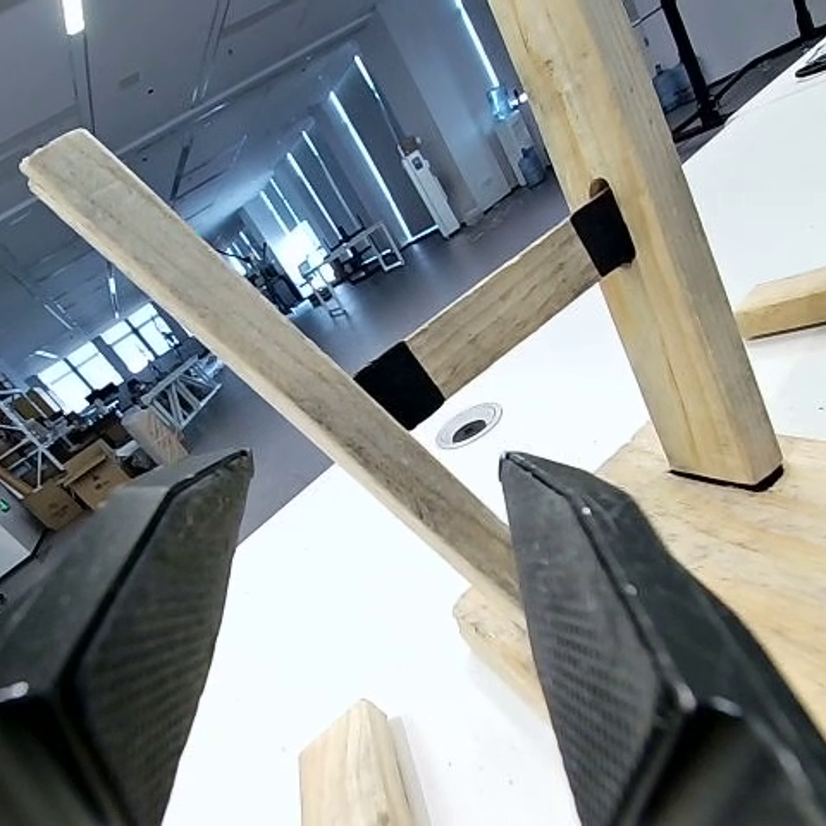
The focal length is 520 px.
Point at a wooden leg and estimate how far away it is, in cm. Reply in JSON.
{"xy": [350, 778], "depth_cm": 18.8}
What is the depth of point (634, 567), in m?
0.061
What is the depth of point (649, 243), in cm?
16.6
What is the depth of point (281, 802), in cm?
22.5
